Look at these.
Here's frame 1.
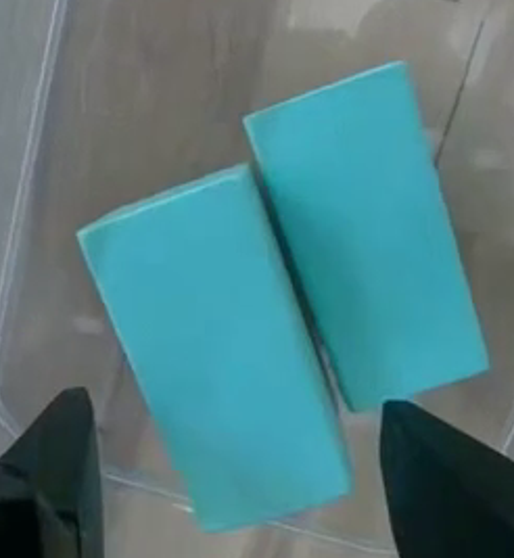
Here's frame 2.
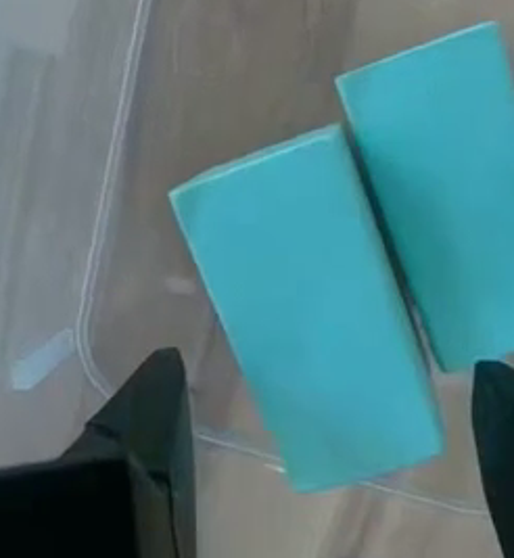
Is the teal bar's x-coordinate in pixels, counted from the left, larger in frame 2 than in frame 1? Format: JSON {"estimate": "yes"}
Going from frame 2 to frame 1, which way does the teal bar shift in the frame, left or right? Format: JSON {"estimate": "left"}
